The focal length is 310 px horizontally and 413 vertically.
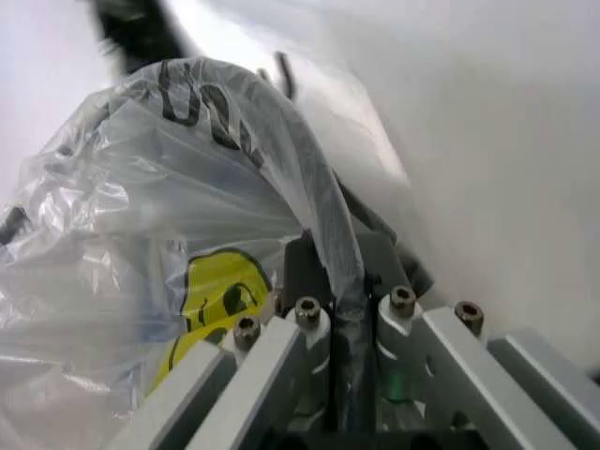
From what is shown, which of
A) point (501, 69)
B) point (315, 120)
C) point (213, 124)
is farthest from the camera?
point (501, 69)

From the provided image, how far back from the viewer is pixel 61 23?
291mm

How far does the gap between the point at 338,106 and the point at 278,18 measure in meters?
0.071

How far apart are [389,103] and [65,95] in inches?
13.36

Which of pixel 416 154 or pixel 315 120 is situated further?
pixel 416 154

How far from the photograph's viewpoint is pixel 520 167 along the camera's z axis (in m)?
0.301

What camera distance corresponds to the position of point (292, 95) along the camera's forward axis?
0.734 feet

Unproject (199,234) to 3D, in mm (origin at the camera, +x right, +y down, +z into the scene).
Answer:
(-55, 2, 169)

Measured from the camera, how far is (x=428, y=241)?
25.3 centimetres

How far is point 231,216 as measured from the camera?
0.165 meters

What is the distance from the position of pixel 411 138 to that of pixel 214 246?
0.238m

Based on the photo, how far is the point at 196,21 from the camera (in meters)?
0.246

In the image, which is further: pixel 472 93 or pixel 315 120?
pixel 472 93

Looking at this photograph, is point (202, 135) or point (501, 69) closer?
point (202, 135)

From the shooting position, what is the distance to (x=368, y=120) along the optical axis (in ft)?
0.712

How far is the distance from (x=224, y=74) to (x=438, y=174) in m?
0.259

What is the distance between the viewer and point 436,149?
31.7cm

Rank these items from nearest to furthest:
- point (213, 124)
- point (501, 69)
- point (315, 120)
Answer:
point (213, 124) → point (315, 120) → point (501, 69)

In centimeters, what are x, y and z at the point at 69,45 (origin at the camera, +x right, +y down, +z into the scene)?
(-22.8, -13.8, 29.7)

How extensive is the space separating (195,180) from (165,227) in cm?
2.8

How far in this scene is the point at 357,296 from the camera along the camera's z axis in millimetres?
101

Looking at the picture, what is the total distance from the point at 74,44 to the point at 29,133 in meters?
0.100

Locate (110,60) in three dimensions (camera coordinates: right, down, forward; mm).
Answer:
(-170, -114, 269)
